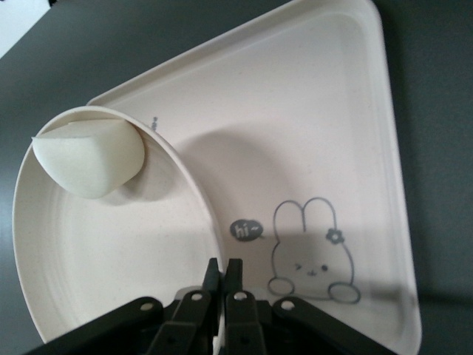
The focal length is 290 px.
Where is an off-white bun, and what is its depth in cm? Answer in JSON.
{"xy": [90, 157], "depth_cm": 14.9}
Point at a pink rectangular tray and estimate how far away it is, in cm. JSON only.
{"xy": [325, 148], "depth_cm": 17.3}
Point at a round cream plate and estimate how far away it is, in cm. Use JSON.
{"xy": [111, 251], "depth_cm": 20.3}
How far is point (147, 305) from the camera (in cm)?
11.3
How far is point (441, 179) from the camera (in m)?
0.144
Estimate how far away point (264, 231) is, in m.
0.196
